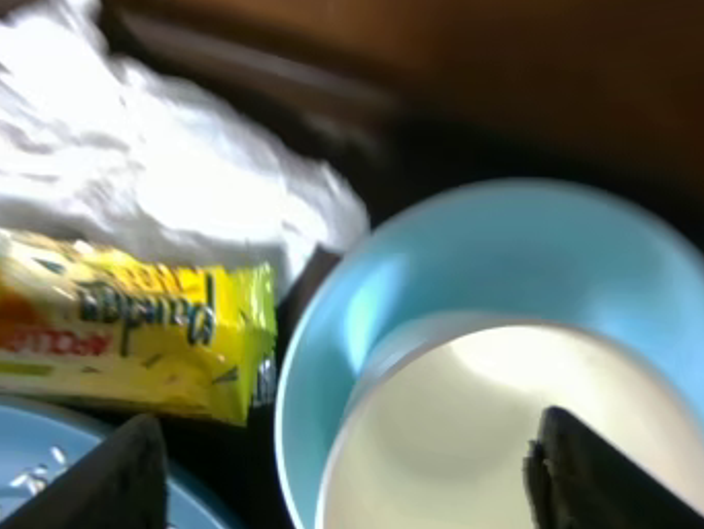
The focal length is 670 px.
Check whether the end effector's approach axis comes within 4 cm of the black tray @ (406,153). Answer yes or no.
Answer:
Yes.
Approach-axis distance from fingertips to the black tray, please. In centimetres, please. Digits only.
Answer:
13.1
